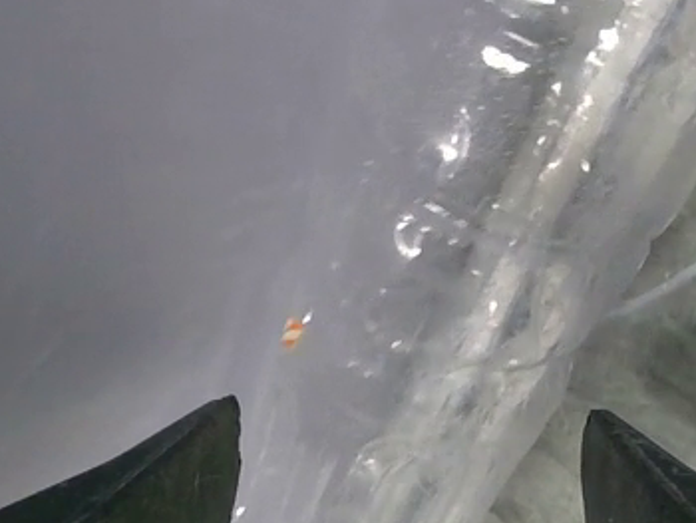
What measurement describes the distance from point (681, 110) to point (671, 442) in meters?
0.068

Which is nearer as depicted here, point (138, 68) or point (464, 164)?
point (138, 68)

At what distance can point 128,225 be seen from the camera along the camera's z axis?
12.1cm

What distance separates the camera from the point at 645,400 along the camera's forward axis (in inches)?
6.18

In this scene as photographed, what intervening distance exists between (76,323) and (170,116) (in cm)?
3.6

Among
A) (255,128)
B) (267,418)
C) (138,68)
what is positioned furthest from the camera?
(267,418)

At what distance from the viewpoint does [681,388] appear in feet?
0.494

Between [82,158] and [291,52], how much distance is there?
0.036m

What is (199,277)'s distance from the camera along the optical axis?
5.53 inches

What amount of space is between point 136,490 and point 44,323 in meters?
0.034

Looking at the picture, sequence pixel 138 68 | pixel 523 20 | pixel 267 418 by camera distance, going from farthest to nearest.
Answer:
pixel 267 418, pixel 523 20, pixel 138 68

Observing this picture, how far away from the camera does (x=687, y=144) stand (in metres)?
0.140

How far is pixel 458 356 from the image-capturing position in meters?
0.184

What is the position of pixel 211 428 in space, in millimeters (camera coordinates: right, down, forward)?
(-22, 28, 131)

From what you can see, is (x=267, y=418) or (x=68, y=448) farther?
(x=267, y=418)

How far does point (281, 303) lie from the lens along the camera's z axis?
16.5 centimetres

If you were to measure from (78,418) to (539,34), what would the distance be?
0.112m

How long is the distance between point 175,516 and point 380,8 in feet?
0.286

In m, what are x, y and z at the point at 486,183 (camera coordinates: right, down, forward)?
(0.030, -0.017, 0.169)

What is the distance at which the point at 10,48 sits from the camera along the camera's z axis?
0.306ft

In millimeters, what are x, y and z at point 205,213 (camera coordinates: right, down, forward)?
(-23, -8, 132)

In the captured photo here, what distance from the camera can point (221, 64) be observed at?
11.6 cm

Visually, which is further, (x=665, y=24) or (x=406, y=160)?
(x=406, y=160)
